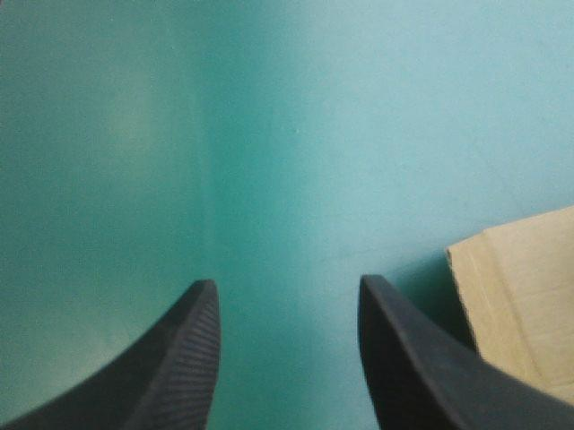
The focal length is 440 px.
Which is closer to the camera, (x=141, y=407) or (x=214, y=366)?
(x=141, y=407)

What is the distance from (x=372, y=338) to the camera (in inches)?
4.05

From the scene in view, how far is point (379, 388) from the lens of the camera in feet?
0.326

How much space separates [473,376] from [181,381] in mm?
52

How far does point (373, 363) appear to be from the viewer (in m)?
0.103

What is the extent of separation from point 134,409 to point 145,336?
25 mm

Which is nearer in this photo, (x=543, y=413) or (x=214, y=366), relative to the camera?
(x=543, y=413)

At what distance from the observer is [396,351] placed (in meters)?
0.085

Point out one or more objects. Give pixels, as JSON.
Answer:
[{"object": "teal-green cover", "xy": [287, 135]}]

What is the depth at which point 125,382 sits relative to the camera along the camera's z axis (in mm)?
72

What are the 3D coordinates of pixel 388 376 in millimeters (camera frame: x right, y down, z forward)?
(22, 38, 92)

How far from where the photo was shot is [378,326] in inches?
3.82

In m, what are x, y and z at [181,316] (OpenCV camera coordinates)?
(-0.022, 0.026, 0.095)

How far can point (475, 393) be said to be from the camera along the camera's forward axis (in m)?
0.066

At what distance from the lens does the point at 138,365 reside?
78mm

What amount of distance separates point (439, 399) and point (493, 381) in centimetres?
1.1

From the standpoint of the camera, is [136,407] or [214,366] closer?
[136,407]
